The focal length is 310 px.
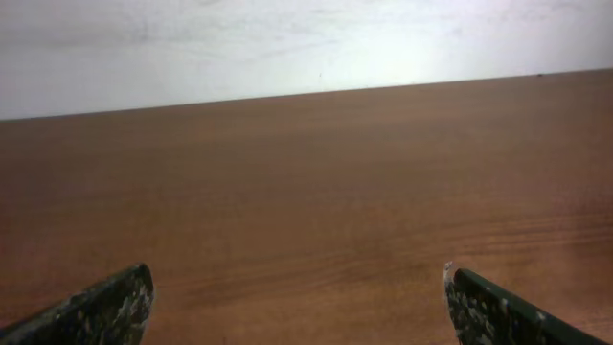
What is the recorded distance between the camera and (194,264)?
292 mm

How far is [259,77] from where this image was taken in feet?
1.898

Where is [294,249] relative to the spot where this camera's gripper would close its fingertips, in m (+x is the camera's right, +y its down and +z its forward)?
(-0.011, 0.041, 0.208)

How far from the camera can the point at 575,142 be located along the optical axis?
44.5 cm

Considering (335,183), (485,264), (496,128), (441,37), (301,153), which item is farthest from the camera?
(441,37)

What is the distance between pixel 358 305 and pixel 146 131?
0.432 meters

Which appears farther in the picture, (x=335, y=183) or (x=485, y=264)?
(x=335, y=183)

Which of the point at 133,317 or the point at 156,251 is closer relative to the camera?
the point at 133,317

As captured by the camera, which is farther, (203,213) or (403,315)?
(203,213)

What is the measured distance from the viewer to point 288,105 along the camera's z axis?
56.8 centimetres

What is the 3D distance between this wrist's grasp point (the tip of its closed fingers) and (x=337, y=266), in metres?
0.200

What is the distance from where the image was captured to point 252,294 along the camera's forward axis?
0.872 feet

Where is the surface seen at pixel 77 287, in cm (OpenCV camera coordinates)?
(-20.6, 10.2, 27.5)

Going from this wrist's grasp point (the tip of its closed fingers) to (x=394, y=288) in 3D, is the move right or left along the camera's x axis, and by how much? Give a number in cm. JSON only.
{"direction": "right", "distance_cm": 7.6}

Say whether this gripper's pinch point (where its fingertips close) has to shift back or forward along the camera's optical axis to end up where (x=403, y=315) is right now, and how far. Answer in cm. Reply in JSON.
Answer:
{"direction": "forward", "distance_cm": 15.2}

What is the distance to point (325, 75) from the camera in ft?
1.949

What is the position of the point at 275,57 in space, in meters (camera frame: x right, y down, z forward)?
(-0.058, -0.209, 0.563)

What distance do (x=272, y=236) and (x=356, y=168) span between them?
15.2cm

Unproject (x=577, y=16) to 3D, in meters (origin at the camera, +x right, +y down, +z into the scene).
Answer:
(0.522, -0.302, 0.596)

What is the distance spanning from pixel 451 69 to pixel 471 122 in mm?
179

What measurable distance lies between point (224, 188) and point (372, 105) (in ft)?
1.024

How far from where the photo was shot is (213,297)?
0.264 metres

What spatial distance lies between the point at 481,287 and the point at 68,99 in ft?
2.255

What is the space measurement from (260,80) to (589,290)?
0.535 metres

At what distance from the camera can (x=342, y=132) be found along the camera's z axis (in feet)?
1.587

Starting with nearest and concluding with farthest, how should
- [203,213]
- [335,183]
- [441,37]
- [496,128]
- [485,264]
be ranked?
[485,264], [203,213], [335,183], [496,128], [441,37]

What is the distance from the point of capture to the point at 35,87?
0.533 metres
